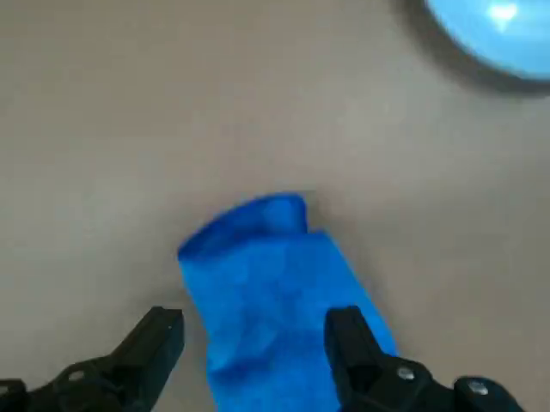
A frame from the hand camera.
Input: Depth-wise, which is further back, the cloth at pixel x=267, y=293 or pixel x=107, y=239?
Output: Pixel x=107, y=239
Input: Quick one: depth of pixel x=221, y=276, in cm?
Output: 21.1 cm
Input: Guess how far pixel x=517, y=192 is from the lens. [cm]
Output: 23.6 cm
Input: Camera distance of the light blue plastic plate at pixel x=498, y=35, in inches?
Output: 8.5 in
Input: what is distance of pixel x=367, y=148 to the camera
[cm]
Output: 23.8 cm
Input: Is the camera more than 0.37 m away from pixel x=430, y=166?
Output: No
